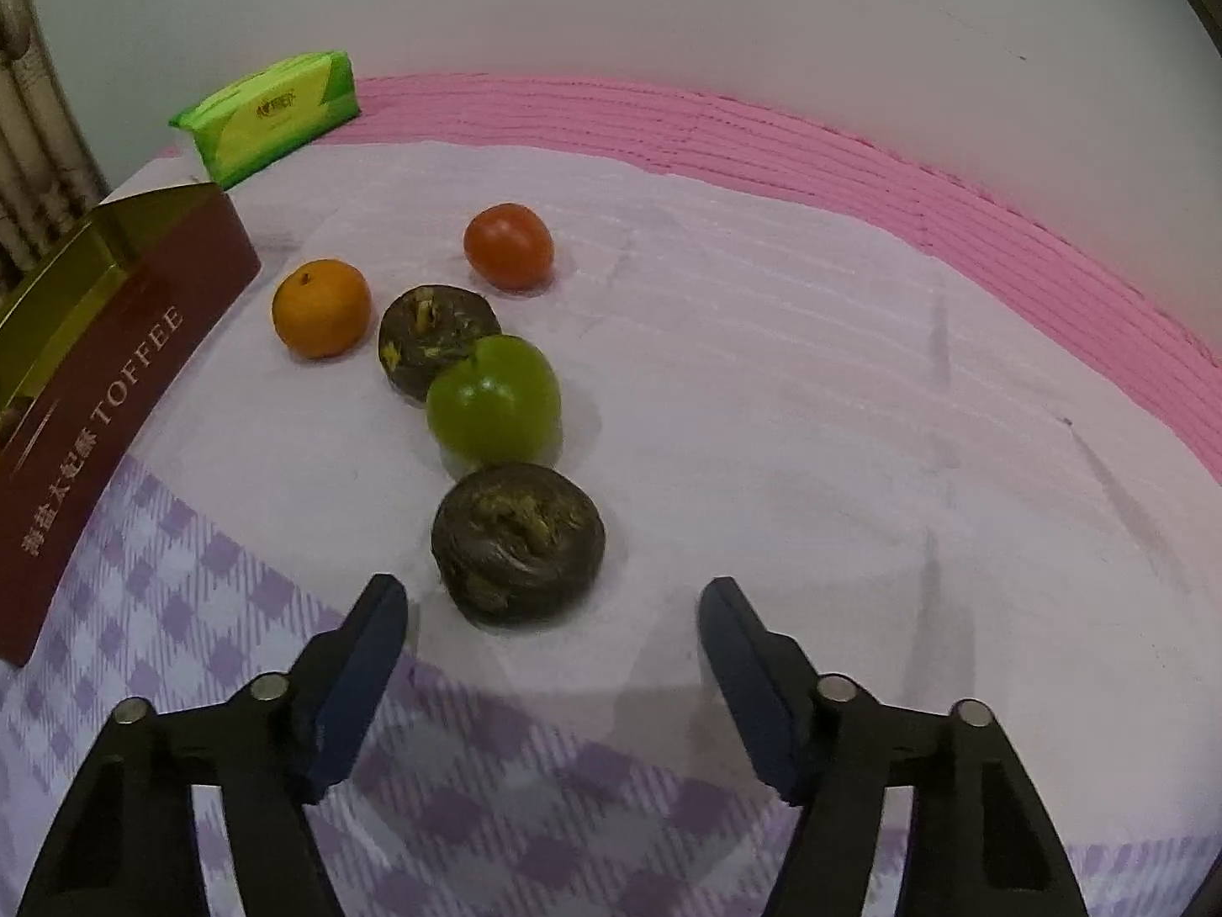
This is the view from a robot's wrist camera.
Query: Please identify which of the orange located at (322, 304) and the dark wrinkled fruit located at (518, 539) is nearest the camera.
Result: dark wrinkled fruit
Query: Would you say the tomato located at (509, 247) is wider than 6.8 centimeters?
Result: No.
Query: How wide do my fingers need to spread to hold the dark wrinkled fruit located at (518, 539) in cm? Round it. Leave out the unit.
Result: 4
Query: Depth to the tomato located at (509, 247), please. Measure in cm. Round it. Leave out the unit.
Result: 18
